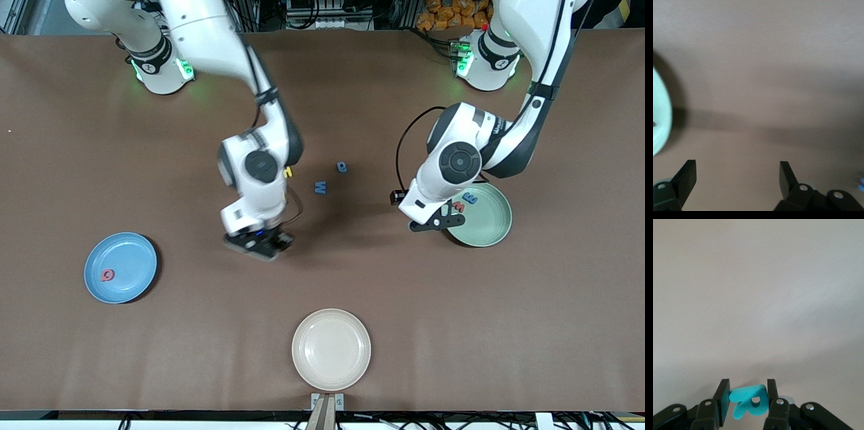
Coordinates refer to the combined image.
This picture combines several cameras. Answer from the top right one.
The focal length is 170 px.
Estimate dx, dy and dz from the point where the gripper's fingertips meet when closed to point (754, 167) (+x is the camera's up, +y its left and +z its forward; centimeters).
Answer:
(-4.4, -1.3, 13.3)

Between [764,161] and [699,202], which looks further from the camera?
[699,202]

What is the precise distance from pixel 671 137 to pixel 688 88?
3.61 inches

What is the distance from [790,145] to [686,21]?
23.9 centimetres

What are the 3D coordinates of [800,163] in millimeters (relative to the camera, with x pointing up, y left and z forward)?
(-100, -72, 295)

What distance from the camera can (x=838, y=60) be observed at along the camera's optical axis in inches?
9.50

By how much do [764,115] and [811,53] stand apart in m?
0.110

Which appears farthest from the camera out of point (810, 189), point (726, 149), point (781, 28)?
point (726, 149)

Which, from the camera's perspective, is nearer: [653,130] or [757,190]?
[653,130]

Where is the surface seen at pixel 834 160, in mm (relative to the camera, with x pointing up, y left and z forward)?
(-93, -129, 295)

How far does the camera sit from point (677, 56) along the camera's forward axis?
0.232 metres

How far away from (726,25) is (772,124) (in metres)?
0.156

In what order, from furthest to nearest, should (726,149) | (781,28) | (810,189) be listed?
(726,149), (781,28), (810,189)

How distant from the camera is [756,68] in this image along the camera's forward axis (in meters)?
0.241

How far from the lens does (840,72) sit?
0.809 feet

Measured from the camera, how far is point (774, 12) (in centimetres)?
22.0

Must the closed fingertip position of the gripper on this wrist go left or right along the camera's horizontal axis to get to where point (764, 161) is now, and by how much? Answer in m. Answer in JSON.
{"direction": "right", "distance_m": 0.031}

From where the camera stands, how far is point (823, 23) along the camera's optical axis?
22.6cm

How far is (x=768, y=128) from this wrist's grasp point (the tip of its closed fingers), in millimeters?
118

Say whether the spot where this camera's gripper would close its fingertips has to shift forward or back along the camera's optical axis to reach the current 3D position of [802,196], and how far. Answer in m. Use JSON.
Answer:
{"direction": "back", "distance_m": 0.061}

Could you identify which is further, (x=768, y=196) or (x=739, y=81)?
(x=768, y=196)

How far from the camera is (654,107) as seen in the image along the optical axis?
0.251 meters

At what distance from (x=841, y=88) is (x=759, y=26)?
147mm

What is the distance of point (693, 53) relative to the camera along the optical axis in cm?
23.2

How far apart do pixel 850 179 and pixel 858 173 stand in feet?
0.057

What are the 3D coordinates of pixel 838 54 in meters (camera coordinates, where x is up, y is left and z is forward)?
(0.070, -0.109, 0.239)

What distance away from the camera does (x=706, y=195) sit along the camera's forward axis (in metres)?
0.313
